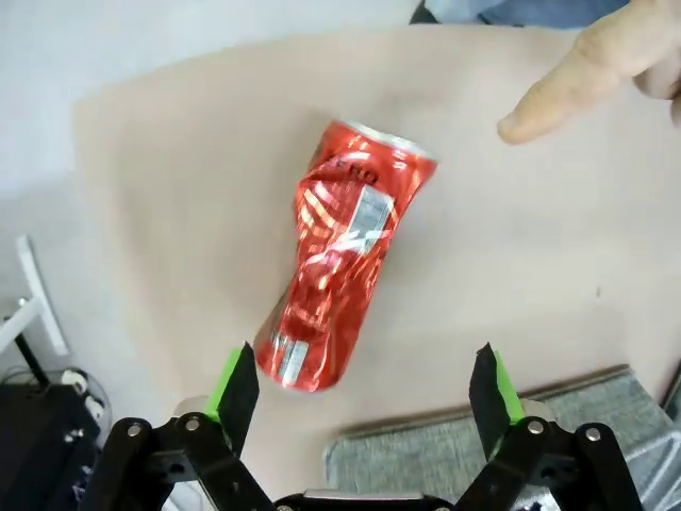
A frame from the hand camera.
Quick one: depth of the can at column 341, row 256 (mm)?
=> It's 178 mm away.
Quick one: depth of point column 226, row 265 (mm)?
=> It's 209 mm away.
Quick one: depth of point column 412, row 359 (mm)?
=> It's 252 mm away.
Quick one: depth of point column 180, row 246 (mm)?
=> It's 201 mm away.
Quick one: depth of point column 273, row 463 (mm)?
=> It's 269 mm away.
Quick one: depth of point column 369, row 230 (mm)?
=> It's 175 mm away.
